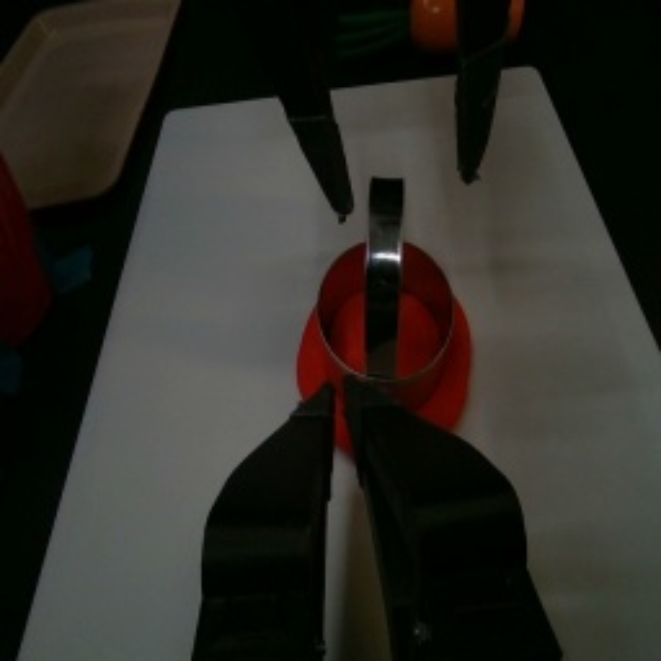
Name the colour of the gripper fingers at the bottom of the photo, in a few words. Black
I want the one farther from the camera, the spot at [169, 499] or the spot at [223, 365]. It would be the spot at [223, 365].
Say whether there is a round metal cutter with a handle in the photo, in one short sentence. Yes, there is a round metal cutter with a strap-like handle.
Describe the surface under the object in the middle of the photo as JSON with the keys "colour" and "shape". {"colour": "white", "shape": "flat board with rounded corners"}
Tell me the distance between the camera and the spot at [50, 509]. Give it in cm. A rough figure will do. It's about 17 centimetres away.
the depth at the white cutting board at [207, 311] (cm)? A rough figure will do. It's about 21 centimetres away.
